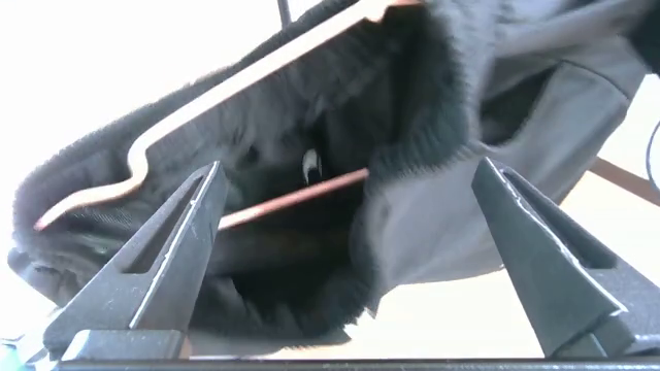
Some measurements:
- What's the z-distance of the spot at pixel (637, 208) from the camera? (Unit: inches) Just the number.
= 47.6
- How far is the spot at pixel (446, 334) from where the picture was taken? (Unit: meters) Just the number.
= 1.008
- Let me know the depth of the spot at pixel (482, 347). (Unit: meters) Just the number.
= 1.014
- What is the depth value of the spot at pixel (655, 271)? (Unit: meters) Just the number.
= 1.081
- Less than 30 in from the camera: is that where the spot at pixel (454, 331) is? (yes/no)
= no
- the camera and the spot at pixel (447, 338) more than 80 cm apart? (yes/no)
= yes
